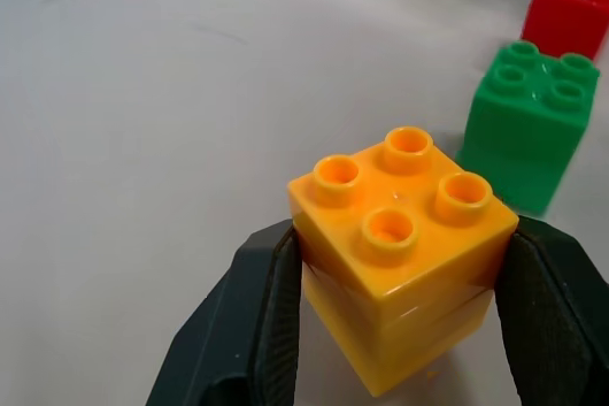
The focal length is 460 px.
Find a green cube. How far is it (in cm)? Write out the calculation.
Position in the image: (533, 99)
Edge pixels: (475, 95), (577, 146)
Size in pixels = sqrt((577 - 475)^2 + (146 - 95)^2) = 114 px
Physical size: about 3.1 cm
Distance = focal length * physical size / size in pixels = 460 * 3.1 / 114 = 12.5 cm
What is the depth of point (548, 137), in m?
0.123
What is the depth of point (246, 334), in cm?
6.3
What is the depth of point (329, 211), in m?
0.085
